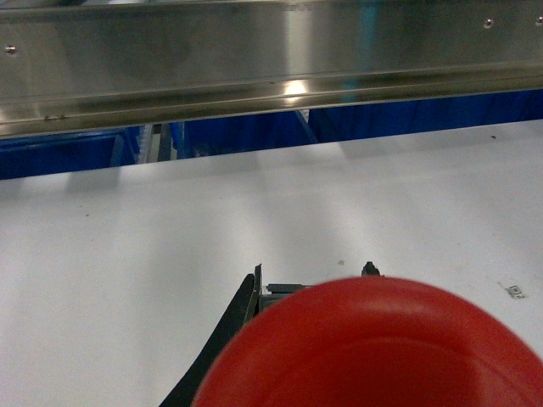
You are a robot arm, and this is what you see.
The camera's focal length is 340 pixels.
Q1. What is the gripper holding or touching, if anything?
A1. It seems to be holding a rounded red object, seen close to the camera.

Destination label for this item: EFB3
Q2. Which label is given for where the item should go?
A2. EFB3

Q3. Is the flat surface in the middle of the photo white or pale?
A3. Yes, it is.

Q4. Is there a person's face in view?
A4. No, there isn't.

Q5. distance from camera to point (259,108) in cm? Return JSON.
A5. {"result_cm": 33.4}

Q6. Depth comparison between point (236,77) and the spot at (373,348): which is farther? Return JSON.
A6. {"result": "point (236,77)"}

